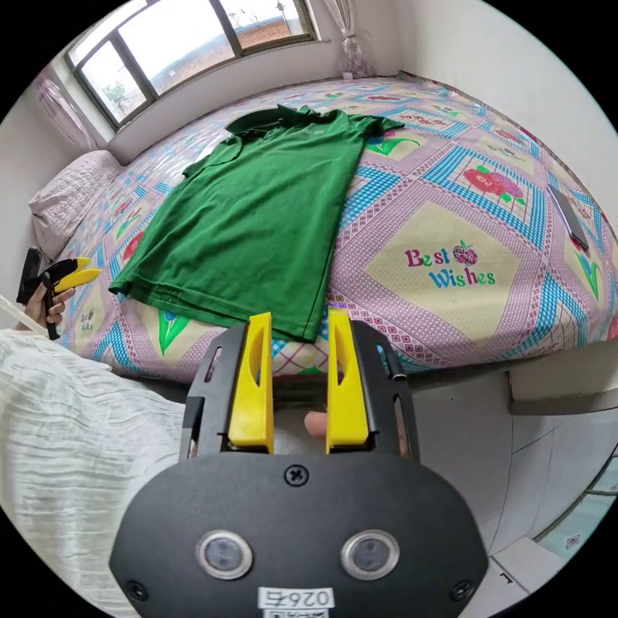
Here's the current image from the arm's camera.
Q: distance between the spot at pixel (x=367, y=273) and the spot at pixel (x=250, y=284) (centimeters)? 17.8 centimeters.
what depth is the spot at pixel (x=250, y=284) at
I need it in centimeters. 31.4 centimeters.
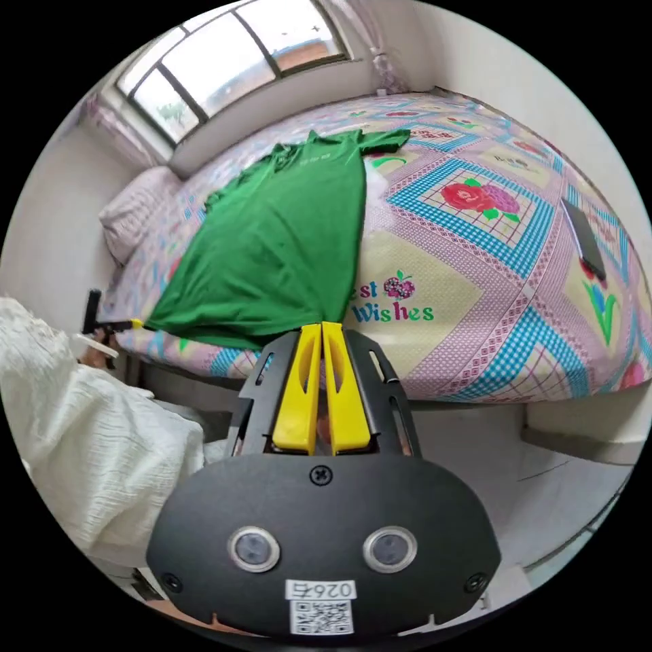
Q: distance between the spot at pixel (x=202, y=200) and the spot at pixel (x=180, y=331) (centimeters)? 91.2 centimeters.
what depth is the spot at pixel (x=202, y=200) at
I need it in centimeters. 83.1 centimeters.
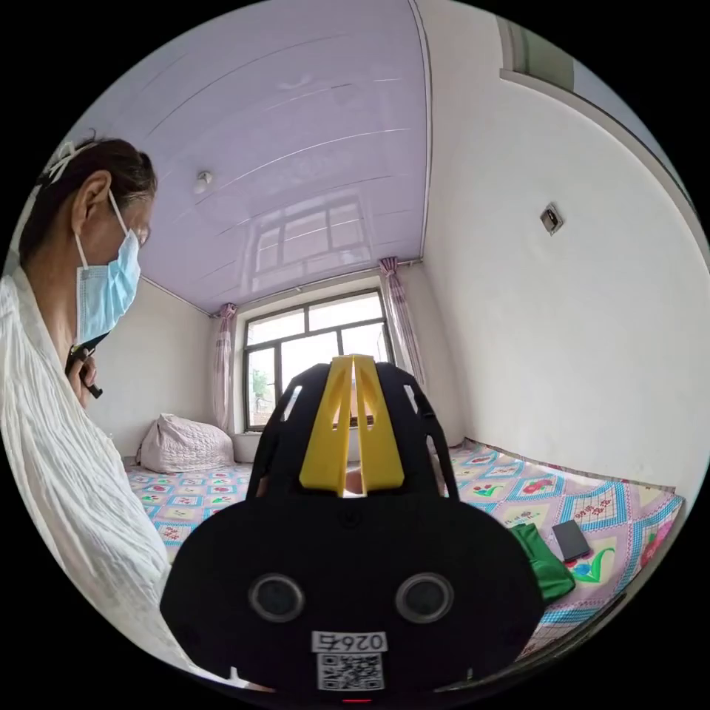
Q: distance between the spot at pixel (x=482, y=426) and the spot at pixel (x=271, y=245) (centimeters)? 332.9 centimeters.
what depth is the spot at pixel (x=517, y=270) at
I need it in centimeters. 101.0 centimeters.
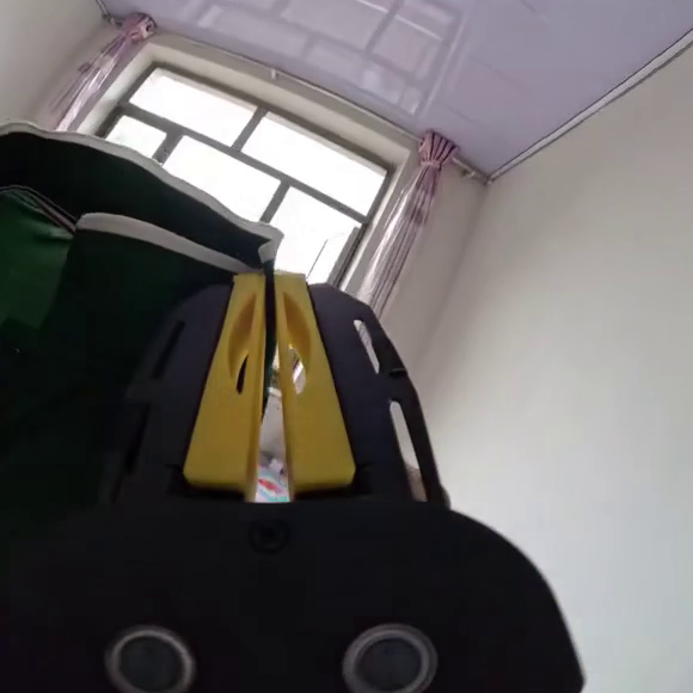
Q: distance between the spot at pixel (x=350, y=249) and the spot at pixel (x=49, y=68) (centimeters)? 337.1 centimeters.
what depth is the spot at pixel (x=403, y=342) at
I need it in centimeters. 257.9 centimeters.
